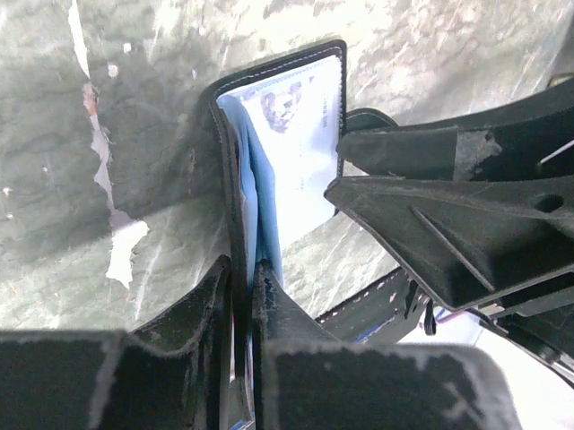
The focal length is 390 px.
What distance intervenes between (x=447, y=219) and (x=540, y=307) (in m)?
0.058

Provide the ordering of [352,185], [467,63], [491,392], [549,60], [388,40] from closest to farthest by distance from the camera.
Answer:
[491,392], [352,185], [388,40], [467,63], [549,60]

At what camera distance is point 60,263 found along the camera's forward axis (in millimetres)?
142

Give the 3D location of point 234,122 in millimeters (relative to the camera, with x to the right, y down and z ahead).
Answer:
(-19, -33, 136)

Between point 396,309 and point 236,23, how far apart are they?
339 mm

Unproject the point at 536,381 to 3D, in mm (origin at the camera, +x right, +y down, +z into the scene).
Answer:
(597, 399, 957)

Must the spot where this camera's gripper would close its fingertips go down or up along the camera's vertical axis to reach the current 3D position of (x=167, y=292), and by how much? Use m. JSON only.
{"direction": "down", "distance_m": 0.020}

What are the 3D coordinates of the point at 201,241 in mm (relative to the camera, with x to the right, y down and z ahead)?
(-42, 13, 186)

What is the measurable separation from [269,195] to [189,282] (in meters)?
0.081

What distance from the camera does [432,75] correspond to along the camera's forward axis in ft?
0.847

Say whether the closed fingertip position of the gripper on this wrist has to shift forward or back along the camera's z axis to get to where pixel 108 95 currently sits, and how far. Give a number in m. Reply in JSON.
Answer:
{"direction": "back", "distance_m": 0.021}

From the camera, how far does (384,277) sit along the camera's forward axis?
356 millimetres

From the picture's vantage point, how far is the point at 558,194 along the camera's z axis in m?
0.137

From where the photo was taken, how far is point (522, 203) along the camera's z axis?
0.140m

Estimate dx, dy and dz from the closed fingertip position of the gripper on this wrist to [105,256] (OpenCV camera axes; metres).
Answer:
(-0.059, -0.001, 0.005)

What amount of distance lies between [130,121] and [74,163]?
0.024 meters

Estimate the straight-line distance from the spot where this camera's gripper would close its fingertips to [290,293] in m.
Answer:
0.119

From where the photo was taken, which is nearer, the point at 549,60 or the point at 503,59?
the point at 503,59

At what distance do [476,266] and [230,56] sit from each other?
0.133m

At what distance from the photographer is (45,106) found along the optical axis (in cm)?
11.6

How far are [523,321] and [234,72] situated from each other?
1.225 feet

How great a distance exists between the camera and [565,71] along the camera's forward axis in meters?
0.425

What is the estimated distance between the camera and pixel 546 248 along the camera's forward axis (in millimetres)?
153

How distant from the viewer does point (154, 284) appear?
7.01 inches

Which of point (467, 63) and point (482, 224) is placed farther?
point (467, 63)

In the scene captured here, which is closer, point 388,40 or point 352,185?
point 352,185

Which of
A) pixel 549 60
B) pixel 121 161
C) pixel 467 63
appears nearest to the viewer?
pixel 121 161
